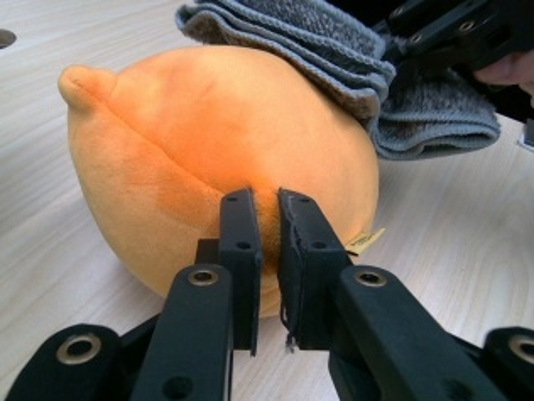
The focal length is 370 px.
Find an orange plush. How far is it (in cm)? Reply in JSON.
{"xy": [205, 124], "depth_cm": 11.0}
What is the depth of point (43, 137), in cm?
25.9
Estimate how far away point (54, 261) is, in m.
0.19
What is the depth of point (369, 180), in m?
0.16
